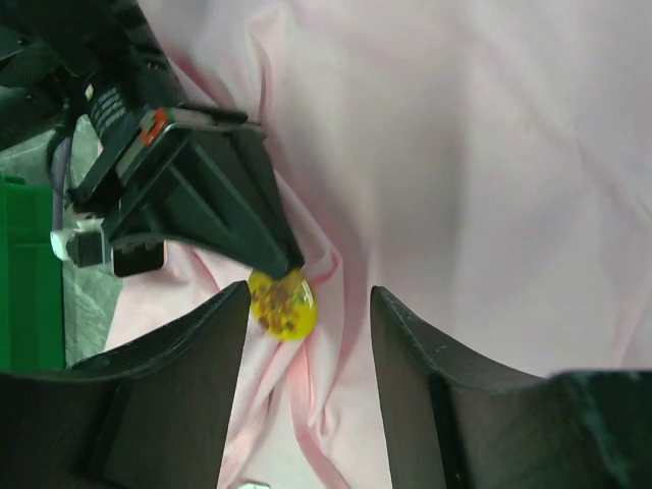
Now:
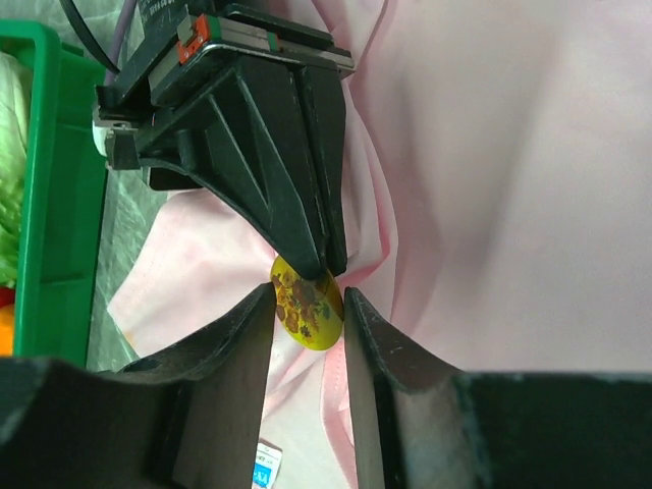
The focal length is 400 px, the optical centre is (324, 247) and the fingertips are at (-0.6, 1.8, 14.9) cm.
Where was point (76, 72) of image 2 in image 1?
[20, 199]
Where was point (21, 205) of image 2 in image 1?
out of view
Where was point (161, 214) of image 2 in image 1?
[122, 297]
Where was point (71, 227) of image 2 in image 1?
[35, 335]
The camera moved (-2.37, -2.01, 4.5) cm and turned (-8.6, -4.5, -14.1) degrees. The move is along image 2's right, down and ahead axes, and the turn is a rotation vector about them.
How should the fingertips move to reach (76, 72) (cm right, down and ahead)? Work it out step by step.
In image 1: (20, 199)
Lens distortion: small
Without the rotation = (20, 199) rotated by (8.6, 4.5, 14.1) degrees = (83, 72)
Shift in x = 83 - 76 = 7 px, too small to triangulate
Depth ≈ 28.2 cm
Right of the camera ≈ -17.7 cm
Down from the camera ≈ -12.5 cm
Offset = (right, down, depth) - fingertips = (-17.7, -12.5, 28.2) - (-0.6, 1.8, 14.9) = (-17.1, -14.3, 13.3) cm
Between the fingers? no
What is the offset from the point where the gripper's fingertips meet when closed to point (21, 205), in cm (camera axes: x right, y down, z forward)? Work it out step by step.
In image 1: out of view, so can't triangulate
Depth ≈ 28.5 cm
Right of the camera ≈ -21.9 cm
Down from the camera ≈ -3.0 cm
Offset = (right, down, depth) - fingertips = (-21.9, -3.0, 28.5) - (-0.6, 1.8, 14.9) = (-21.3, -4.8, 13.6) cm
Between the fingers? no
